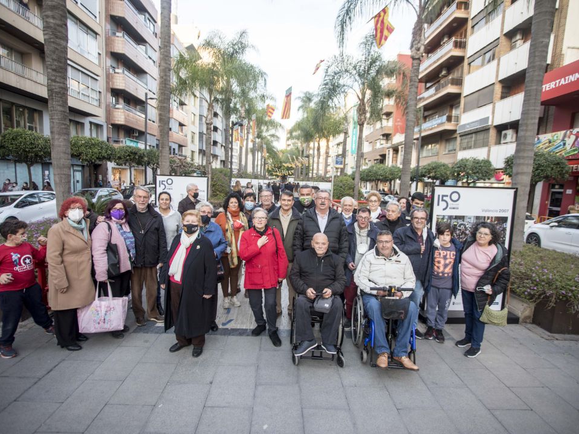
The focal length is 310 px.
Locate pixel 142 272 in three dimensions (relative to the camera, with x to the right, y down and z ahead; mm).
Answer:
(-2227, 844, 4771)

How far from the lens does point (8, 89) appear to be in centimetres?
1819

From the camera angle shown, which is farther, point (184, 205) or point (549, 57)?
point (549, 57)

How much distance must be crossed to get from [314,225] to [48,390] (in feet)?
11.9

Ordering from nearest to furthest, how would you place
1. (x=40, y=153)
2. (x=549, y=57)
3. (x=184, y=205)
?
(x=184, y=205), (x=40, y=153), (x=549, y=57)

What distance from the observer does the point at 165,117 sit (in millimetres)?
11153

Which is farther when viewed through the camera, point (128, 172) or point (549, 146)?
point (128, 172)

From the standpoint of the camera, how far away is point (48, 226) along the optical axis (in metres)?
7.68

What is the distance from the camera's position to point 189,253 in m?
4.01

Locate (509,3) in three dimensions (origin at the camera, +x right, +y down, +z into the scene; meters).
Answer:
(16.06, -15.56, 22.82)

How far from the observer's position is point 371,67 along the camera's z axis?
61.8 ft

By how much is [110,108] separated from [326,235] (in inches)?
1197

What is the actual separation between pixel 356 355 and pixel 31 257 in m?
4.34

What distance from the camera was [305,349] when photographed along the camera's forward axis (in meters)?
3.85

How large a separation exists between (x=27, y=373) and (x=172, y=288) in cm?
173

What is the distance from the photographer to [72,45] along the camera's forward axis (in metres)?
22.1

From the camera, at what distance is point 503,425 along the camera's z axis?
2982mm

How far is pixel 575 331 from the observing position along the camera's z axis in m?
4.93

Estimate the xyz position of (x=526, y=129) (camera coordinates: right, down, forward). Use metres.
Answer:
(4.93, -1.82, 6.49)

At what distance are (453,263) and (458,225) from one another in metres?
1.02

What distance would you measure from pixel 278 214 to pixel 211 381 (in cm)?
258

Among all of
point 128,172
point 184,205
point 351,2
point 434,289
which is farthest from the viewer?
point 128,172

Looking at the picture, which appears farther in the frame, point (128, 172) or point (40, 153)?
point (128, 172)
